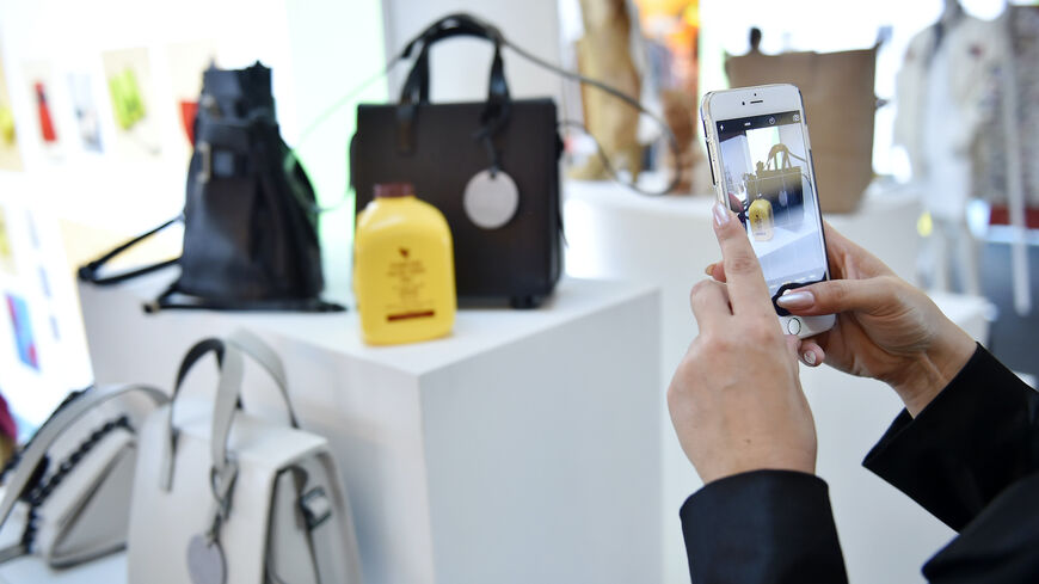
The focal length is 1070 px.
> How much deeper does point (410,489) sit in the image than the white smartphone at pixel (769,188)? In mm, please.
~174 mm
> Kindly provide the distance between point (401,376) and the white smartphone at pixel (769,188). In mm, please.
~287 mm
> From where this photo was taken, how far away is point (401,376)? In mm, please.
~721 mm
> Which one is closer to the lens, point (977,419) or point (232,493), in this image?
Point (977,419)
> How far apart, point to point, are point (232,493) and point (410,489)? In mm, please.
~119 mm
